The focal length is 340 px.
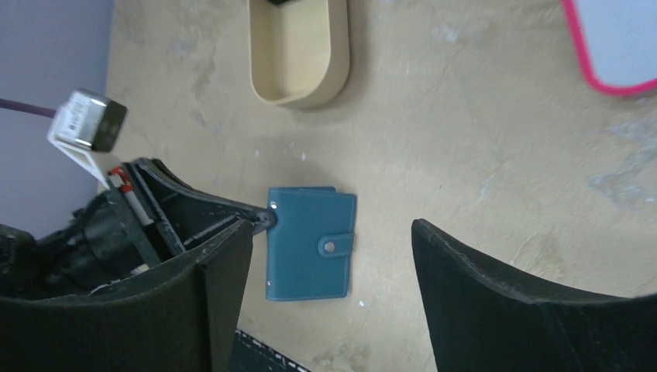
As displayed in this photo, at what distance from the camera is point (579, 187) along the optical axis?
23.8 centimetres

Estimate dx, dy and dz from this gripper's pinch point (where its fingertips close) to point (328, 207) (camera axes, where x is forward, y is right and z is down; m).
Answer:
(0.174, -0.004, 0.000)

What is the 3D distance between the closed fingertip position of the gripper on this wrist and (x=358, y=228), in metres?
0.188

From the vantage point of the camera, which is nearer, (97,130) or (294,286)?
(97,130)

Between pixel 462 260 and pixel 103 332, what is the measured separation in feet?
0.278

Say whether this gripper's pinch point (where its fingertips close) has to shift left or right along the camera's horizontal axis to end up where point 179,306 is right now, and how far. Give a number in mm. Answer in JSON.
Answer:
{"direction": "left", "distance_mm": 36}

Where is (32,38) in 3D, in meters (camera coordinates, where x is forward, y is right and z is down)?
(0.552, -0.501, -0.254)

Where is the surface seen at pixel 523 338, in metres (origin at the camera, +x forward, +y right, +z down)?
(0.062, 0.035, 0.027)

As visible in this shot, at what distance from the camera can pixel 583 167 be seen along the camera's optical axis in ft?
0.776

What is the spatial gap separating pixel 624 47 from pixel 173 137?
0.511 meters

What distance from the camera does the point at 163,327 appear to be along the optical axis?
73 mm

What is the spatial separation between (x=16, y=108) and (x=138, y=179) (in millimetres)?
481

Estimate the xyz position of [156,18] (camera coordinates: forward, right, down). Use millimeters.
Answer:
(525, -281, -273)

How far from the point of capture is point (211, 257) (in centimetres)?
10.0

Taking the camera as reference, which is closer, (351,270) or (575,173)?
(575,173)

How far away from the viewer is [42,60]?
1.861ft

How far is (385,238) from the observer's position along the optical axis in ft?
1.047

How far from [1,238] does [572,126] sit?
39.4 cm

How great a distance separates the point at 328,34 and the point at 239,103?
0.168m

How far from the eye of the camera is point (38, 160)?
0.587m

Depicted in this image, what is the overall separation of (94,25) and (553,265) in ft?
2.617

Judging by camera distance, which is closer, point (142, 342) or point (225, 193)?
point (142, 342)

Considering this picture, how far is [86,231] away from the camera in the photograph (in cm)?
26.0

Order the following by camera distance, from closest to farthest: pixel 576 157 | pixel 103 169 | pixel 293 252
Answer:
pixel 576 157 < pixel 103 169 < pixel 293 252

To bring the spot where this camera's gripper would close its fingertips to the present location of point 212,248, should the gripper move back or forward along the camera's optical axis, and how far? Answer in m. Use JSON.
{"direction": "back", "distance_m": 0.042}

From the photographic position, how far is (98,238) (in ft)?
0.853

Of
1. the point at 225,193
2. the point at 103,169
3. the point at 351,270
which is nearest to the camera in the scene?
the point at 103,169
